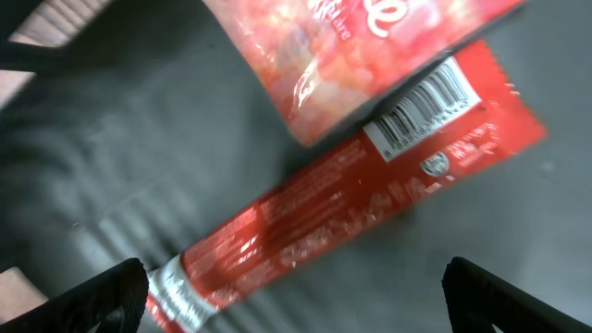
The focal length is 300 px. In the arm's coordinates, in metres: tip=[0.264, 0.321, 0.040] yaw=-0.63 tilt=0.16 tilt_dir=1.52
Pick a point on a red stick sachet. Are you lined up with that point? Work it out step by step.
Red stick sachet: pixel (329, 206)
Going straight down, the gripper lands at: (297, 250)
Gap right in the picture ≈ 0.010 m
Gap up in the picture ≈ 0.016 m
Picture right, in the arm's axes = (cos(yaw), sin(yaw)) = (cos(-0.63), sin(-0.63)) = (0.808, -0.589)
Picture up, in the arm's axes = (-sin(yaw), cos(yaw)) = (0.589, 0.808)
Move = gap right * picture right + gap up * picture up = 0.010 * (0.808, -0.589) + 0.016 * (0.589, 0.808) = (0.018, 0.007) m
Target = tip + move = (0.264, 0.321) + (0.018, 0.007) = (0.282, 0.328) m
Length of the move = sqrt(0.018^2 + 0.007^2) = 0.019 m
Lined up (within 0.02 m)? 0.019 < 0.02, so yes
